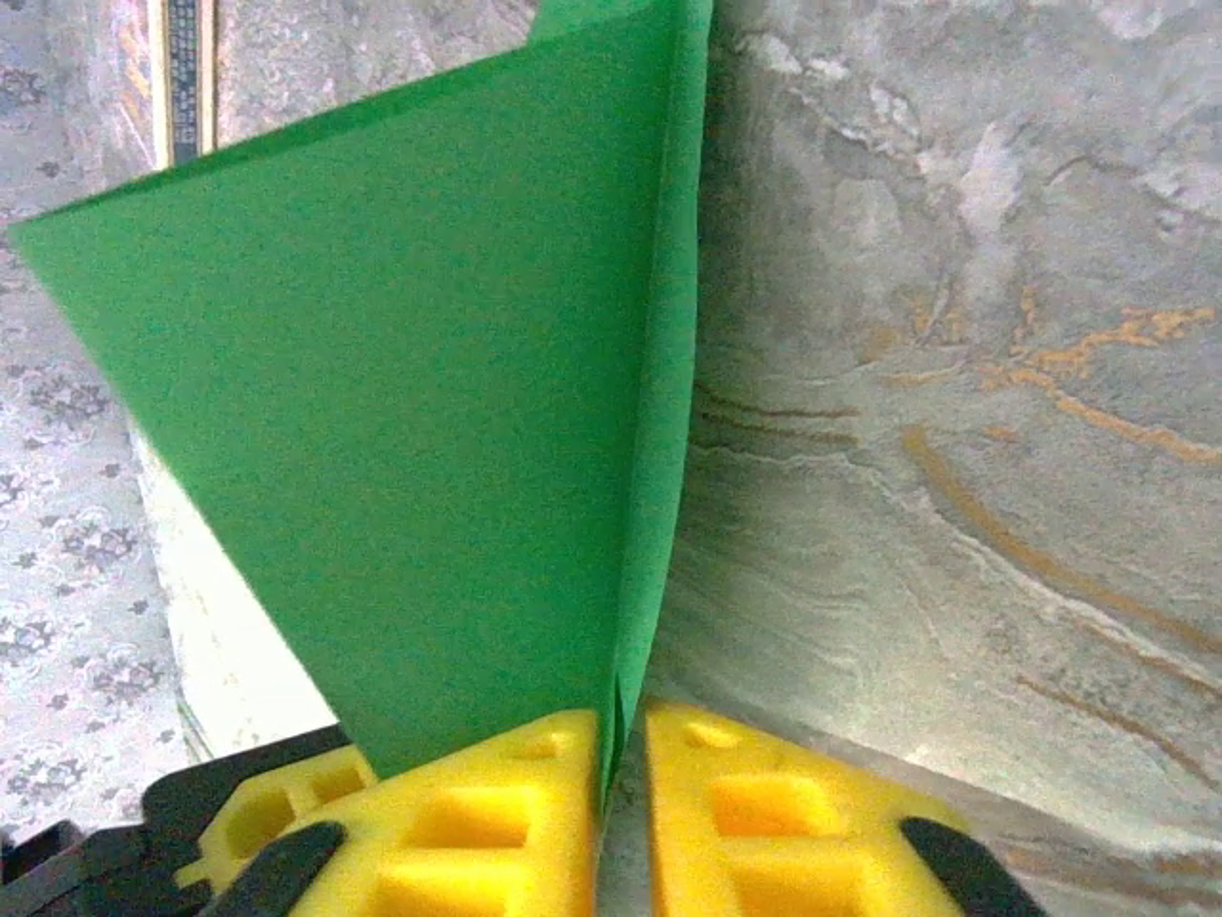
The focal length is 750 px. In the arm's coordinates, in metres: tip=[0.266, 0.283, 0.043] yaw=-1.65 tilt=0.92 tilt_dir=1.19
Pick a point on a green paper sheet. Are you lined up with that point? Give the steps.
Green paper sheet: pixel (392, 325)
Going straight down, the gripper lands at: (763, 674)
Gap right in the picture ≈ -0.005 m
Gap up in the picture ≈ 0.053 m
Picture right, in the arm's axes = (cos(yaw), sin(yaw)) = (cos(-1.65), sin(-1.65)) = (-0.079, -0.997)
Picture up, in the arm's axes = (-sin(yaw), cos(yaw)) = (0.997, -0.079)
Move = gap right × picture right + gap up × picture up = -0.005 × (-0.079, -0.997) + 0.053 × (0.997, -0.079) = (0.053, 0.001) m
Goal = tip + move = (0.266, 0.283) + (0.053, 0.001) = (0.319, 0.284) m
Length of the move = √(0.053² + 0.001²) = 0.053 m
Lined up (within 0.02 m)? 0.053 ≥ 0.02, so no
